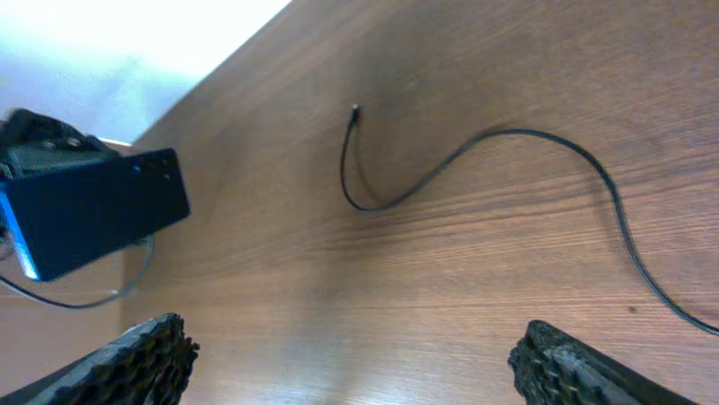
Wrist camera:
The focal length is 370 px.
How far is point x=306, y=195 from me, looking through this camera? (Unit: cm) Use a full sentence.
In this image, the depth of point x=306, y=195 is roughly 50.8 cm.

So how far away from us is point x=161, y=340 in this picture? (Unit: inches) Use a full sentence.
The distance from the camera to point x=161, y=340 is 3.3 in.

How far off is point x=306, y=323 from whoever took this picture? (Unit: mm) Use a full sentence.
In this image, the depth of point x=306, y=323 is roughly 473 mm.

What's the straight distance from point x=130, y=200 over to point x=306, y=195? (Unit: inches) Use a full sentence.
The actual distance between point x=130, y=200 and point x=306, y=195 is close to 9.0 in.

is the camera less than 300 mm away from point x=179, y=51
nope

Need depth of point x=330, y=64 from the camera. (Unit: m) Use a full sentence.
The distance from the camera to point x=330, y=64 is 0.512 m.

